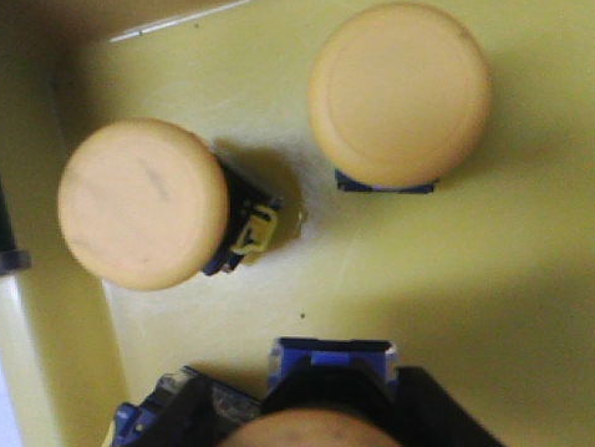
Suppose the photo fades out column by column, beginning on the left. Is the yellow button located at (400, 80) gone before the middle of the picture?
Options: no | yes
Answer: no
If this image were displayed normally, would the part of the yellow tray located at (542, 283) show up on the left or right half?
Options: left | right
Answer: right
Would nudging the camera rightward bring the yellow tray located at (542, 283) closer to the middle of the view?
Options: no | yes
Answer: yes
